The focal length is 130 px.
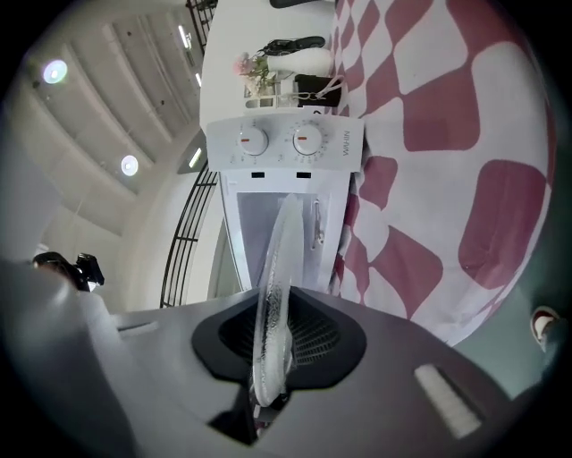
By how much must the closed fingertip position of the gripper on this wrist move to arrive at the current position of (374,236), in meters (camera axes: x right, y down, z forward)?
(0.127, -0.040, 0.060)

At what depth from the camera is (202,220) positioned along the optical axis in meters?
2.835

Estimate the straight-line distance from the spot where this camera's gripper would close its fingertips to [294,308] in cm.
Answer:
2.0

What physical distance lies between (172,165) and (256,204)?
4739 mm

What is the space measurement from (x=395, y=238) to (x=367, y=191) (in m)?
0.088

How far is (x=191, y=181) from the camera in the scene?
307.9 cm

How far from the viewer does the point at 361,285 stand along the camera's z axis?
0.643 ft

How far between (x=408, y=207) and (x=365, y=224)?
0.295 ft

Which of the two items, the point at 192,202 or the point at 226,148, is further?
the point at 192,202

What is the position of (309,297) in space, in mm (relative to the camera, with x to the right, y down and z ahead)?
(16, 49, 88)

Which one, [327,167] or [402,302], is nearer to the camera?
[402,302]

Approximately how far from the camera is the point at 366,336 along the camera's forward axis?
48 mm

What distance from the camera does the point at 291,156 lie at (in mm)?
179

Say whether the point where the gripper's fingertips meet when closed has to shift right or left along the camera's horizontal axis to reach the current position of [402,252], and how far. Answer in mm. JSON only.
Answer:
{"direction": "right", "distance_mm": 125}

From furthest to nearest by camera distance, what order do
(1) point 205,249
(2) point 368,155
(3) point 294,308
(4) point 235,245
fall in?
(1) point 205,249
(4) point 235,245
(2) point 368,155
(3) point 294,308

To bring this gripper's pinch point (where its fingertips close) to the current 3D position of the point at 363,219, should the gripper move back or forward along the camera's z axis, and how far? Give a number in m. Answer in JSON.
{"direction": "forward", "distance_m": 0.093}

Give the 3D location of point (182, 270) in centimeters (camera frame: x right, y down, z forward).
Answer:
(-229.0, 94.7, 245.4)

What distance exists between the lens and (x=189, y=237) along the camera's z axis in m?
2.682

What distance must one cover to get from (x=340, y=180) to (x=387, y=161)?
9.0 cm

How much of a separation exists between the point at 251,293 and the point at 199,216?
3.454 metres

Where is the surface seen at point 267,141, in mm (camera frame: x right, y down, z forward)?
(-27, -119, 168)

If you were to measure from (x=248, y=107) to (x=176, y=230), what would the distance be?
3.095 m

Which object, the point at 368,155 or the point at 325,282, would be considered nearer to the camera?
the point at 368,155

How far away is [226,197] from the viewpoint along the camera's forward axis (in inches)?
9.72

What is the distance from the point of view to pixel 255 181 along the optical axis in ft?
0.753

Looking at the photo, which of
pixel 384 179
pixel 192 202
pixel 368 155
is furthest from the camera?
pixel 192 202

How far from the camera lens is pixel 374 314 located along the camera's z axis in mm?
63
